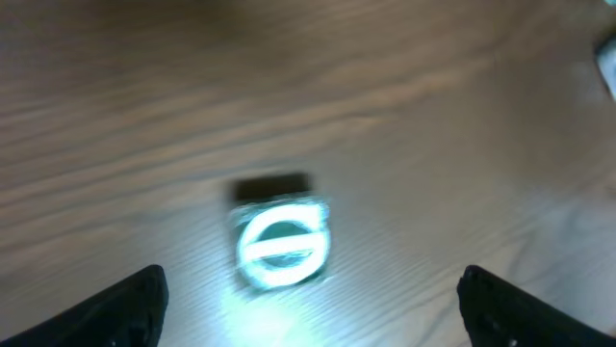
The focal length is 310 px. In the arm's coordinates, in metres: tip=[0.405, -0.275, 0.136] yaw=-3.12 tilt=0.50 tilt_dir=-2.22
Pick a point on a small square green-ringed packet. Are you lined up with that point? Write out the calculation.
Small square green-ringed packet: pixel (282, 244)
Going straight down, the gripper lands at: (246, 207)
Error right in the image ~ 0.027 m
Error up in the image ~ -0.031 m
Image right, in the arm's axes = (cos(yaw), sin(yaw)) = (cos(-3.12), sin(-3.12)) = (-1.000, -0.022)
Image up, in the arm's axes = (-sin(yaw), cos(yaw)) = (0.022, -1.000)
Move = error right * image right + error up * image up = 0.027 * (-1.000, -0.022) + (-0.031) * (0.022, -1.000) = (-0.028, 0.030) m
Target = tip + move = (0.405, -0.275) + (-0.028, 0.030) = (0.377, -0.245) m
Length of the move = sqrt((-0.028)**2 + 0.030**2) = 0.041 m
Lined up (within 0.02 m)? 0.041 >= 0.02, so no
